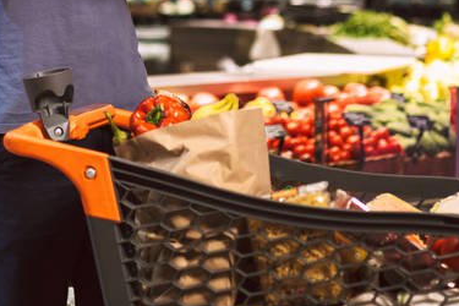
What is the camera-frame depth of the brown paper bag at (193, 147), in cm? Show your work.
Edge pixels: (116, 153), (266, 135)
Actual span across the view ≈ 20.2 cm
Span in the image = √((266 - 116)² + (153 - 135)²) = 151 px
Focal length ≈ 1300 px
Distance from the camera = focal length · actual span / span in the image = 1300 · 20.2 / 151 = 173.9 cm
